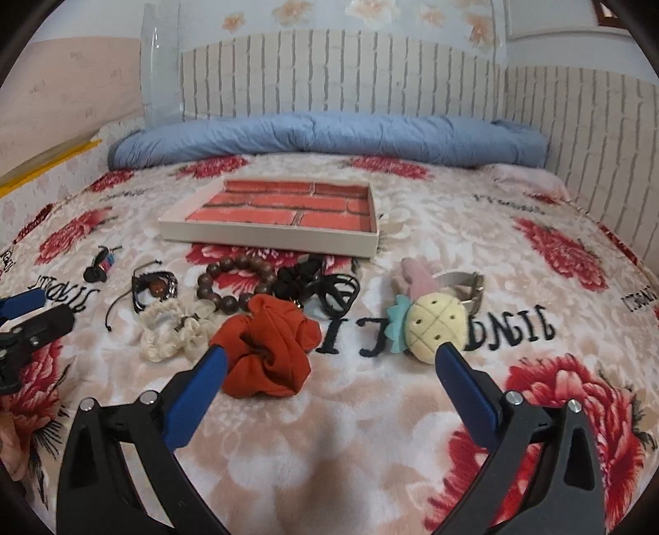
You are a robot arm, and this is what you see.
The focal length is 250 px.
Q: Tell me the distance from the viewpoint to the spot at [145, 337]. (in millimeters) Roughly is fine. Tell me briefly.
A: Maybe 178 mm.
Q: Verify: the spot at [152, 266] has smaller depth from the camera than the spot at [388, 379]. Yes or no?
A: no
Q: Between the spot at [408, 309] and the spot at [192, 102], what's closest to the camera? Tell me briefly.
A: Closer: the spot at [408, 309]
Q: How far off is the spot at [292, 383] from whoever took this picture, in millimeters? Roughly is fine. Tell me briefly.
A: Close to 158 mm.
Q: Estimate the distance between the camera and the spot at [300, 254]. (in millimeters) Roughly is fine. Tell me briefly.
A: 339 mm.
